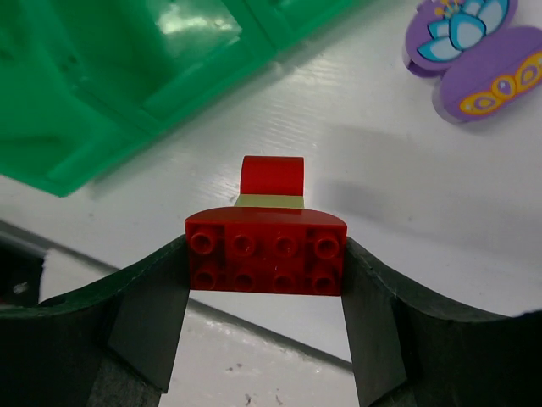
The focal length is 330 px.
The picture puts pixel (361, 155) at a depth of 256 millimetres.
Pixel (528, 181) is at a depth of 227 millimetres.
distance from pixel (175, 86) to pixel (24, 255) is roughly 281 millimetres
